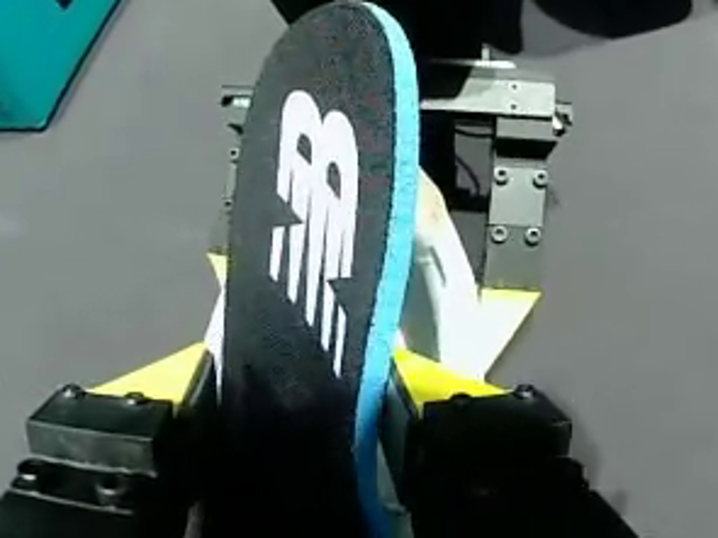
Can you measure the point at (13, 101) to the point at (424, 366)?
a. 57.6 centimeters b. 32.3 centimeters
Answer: b
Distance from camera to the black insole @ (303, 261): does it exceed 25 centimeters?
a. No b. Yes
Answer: a
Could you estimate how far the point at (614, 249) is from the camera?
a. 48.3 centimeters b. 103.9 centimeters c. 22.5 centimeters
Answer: c
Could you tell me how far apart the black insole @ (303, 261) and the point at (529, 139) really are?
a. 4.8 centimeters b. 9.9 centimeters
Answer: b
